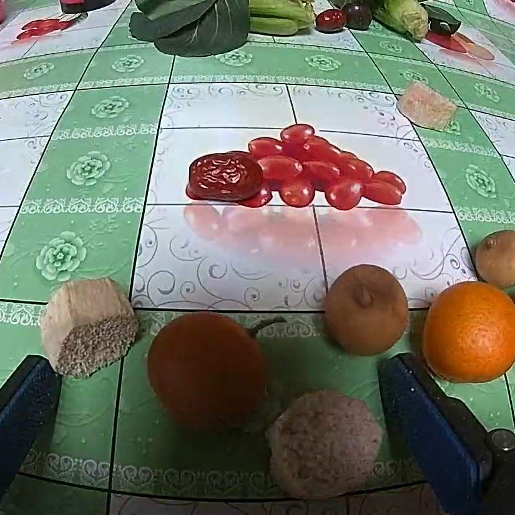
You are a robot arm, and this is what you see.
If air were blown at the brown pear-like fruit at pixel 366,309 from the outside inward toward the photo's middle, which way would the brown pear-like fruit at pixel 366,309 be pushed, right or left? left
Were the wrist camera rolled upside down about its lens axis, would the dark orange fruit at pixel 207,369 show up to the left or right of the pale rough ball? right
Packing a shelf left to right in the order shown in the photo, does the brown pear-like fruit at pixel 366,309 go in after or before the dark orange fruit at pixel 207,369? after
